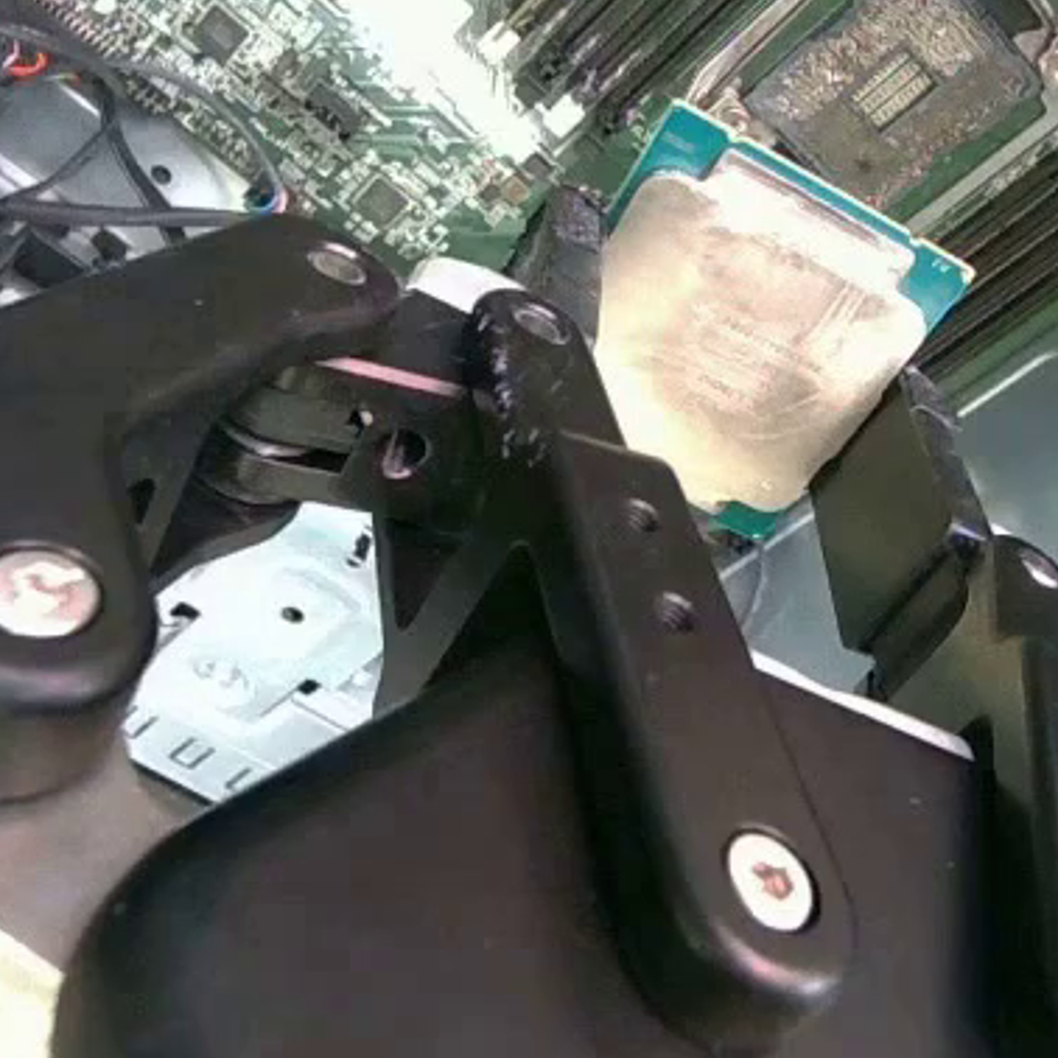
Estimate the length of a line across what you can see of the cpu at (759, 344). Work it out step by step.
True span ≈ 4.2 cm
Endpoints: (602, 250), (868, 410)
Apparent span = sqrt((868 - 602)^2 + (410 - 250)^2) = 310 px
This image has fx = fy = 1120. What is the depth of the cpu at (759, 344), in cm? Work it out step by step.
Depth = focal length * true span / apparent span = 1120 * 4.2 / 310 = 15.2 cm
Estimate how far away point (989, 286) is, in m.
0.32
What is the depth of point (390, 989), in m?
0.05
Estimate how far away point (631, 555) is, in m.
0.08
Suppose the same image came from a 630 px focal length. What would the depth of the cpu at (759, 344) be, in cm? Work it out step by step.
Depth = focal length * true span / apparent span = 630 * 4.2 / 310 = 8.5 cm
